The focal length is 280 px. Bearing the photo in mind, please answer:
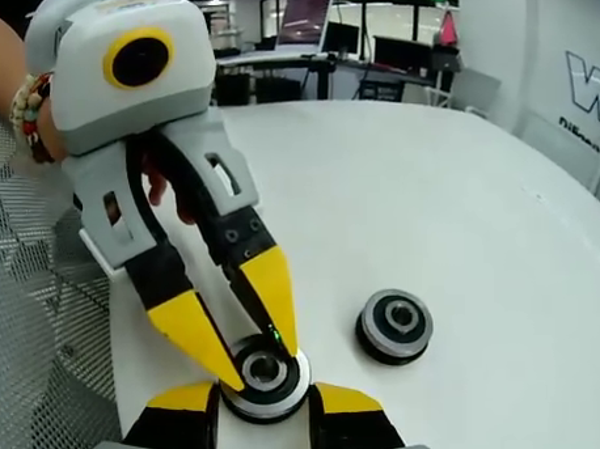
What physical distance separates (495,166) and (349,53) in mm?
2538

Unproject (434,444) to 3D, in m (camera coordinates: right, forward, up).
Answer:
(0.074, 0.096, -0.108)

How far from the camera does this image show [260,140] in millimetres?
380

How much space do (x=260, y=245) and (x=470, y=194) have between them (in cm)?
31.4

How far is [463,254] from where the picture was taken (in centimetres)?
21.6

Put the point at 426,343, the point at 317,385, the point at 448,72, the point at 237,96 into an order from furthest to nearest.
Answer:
1. the point at 237,96
2. the point at 448,72
3. the point at 426,343
4. the point at 317,385

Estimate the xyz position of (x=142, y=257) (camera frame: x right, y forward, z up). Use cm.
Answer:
(-6.2, 9.7, -1.2)

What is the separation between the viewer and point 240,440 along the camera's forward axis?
0.097 m

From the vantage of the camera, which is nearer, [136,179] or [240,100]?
[136,179]

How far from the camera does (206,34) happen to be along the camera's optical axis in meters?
0.093

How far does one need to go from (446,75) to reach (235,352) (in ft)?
8.767

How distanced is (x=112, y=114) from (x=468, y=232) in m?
0.296

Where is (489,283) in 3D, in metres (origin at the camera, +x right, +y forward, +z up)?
(0.161, 0.190, -0.044)

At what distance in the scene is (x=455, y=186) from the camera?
32.2cm

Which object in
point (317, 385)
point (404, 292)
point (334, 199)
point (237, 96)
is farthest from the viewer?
point (237, 96)

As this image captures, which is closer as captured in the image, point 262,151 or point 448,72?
point 262,151

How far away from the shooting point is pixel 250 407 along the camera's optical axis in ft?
0.322

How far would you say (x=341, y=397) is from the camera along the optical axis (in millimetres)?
87

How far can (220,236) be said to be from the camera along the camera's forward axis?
115mm

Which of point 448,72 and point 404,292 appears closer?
point 404,292

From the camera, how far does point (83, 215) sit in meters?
0.092

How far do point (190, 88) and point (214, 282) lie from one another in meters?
0.121

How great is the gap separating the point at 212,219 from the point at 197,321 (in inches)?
1.77
